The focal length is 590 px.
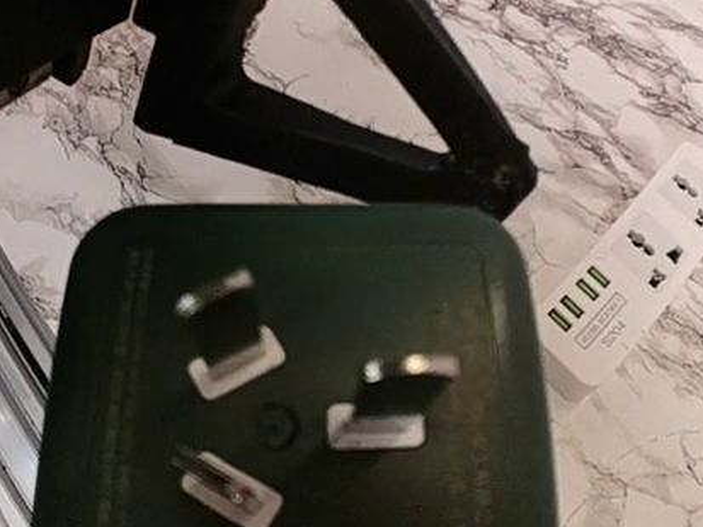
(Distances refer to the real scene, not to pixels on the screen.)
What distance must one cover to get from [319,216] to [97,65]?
41.4 cm

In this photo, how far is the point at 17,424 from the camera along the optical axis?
0.955 ft

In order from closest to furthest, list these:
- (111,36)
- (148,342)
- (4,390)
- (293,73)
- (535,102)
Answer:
(148,342) → (4,390) → (535,102) → (293,73) → (111,36)

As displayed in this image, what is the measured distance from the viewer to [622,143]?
13.41 inches

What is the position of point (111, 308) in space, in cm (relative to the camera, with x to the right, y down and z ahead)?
(-2.7, 0.5, 6.2)

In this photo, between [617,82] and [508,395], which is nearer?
[508,395]

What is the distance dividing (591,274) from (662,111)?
0.512ft

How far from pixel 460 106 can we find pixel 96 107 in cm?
36.7

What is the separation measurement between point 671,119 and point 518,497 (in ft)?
1.21

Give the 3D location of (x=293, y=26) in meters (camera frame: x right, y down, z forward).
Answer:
(-0.039, -0.172, 0.402)

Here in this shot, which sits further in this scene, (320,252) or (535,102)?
(535,102)

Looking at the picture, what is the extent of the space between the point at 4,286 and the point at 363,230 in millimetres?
343

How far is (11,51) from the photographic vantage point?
75 mm

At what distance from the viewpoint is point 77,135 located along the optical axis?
37.7 centimetres

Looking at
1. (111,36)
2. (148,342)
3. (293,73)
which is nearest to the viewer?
(148,342)

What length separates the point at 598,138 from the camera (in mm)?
343

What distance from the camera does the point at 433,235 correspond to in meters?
0.07

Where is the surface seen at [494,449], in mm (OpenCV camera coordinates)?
(15, 19, 58)

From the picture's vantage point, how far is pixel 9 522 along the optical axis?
0.27 meters

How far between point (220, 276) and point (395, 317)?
2.0 centimetres

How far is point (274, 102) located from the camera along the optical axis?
11.2 cm

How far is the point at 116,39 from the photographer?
16.40 inches

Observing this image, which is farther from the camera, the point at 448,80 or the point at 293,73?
the point at 293,73
